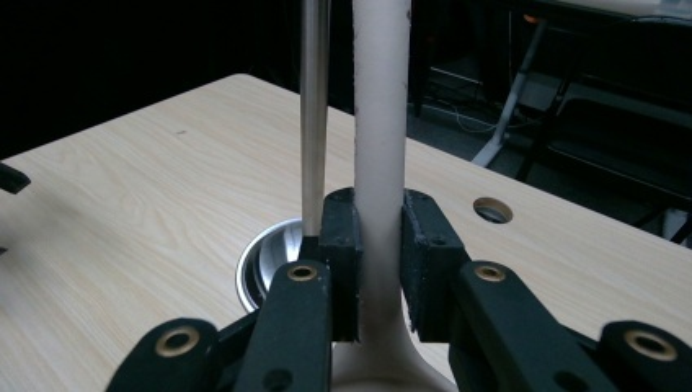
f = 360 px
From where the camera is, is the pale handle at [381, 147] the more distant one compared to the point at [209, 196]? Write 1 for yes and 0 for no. 0
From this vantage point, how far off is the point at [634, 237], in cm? It's roughly 42.9 centimeters from the lens.
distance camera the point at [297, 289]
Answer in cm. It's roughly 6.6 centimeters from the lens.
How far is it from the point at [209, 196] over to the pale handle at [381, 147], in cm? Straight line: 38.8 centimeters.
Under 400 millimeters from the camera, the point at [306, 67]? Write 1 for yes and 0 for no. 1
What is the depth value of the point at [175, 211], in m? I'd say 0.410 meters.
